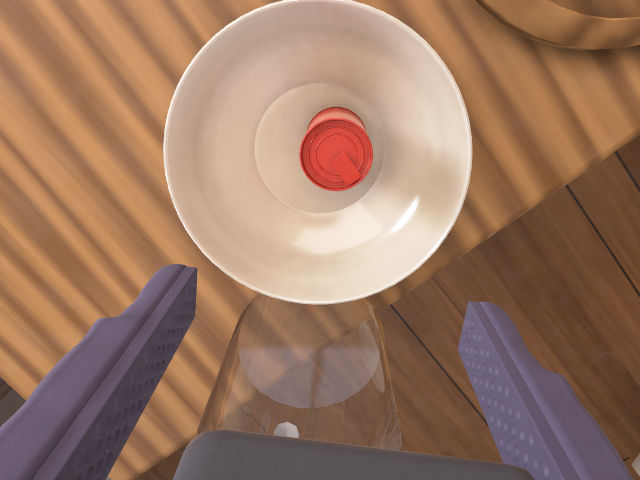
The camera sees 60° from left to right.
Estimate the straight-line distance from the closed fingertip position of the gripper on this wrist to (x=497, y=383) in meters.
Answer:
0.055

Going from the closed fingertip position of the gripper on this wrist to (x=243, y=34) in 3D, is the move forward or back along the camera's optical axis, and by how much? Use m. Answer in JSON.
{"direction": "forward", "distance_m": 0.283}

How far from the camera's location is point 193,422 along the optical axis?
0.641 meters

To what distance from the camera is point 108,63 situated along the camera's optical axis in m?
0.517

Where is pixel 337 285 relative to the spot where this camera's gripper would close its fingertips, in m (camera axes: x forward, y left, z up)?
(0.351, -0.013, -0.022)

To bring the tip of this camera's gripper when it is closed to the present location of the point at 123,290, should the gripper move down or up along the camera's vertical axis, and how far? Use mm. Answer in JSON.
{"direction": "down", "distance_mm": 33}

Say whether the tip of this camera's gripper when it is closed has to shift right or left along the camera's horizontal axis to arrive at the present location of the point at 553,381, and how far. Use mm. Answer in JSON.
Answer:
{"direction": "right", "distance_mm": 50}

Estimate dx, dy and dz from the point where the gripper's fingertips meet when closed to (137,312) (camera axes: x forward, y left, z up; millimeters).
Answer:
(-36, 47, 3)

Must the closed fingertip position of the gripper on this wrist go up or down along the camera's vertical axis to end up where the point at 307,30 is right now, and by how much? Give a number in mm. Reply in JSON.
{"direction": "up", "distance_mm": 200}

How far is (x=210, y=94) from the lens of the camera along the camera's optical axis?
489 millimetres

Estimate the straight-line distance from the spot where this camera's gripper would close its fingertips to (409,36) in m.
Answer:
0.330

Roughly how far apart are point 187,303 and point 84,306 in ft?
1.633

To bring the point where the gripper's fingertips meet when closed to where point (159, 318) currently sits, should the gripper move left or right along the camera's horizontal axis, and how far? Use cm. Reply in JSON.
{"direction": "left", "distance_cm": 4.1}

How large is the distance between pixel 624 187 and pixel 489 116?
3.230ft

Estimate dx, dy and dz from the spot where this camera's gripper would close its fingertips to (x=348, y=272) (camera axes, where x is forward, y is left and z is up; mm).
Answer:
(361, -24, -10)

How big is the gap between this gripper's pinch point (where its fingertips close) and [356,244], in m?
0.377

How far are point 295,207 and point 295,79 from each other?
122 mm

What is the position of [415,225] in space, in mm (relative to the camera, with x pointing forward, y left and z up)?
(517, -90, 14)

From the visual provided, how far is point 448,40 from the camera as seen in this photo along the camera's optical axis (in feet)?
1.645

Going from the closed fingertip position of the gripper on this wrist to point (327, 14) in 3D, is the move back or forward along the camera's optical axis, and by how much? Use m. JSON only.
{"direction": "forward", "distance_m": 0.278}
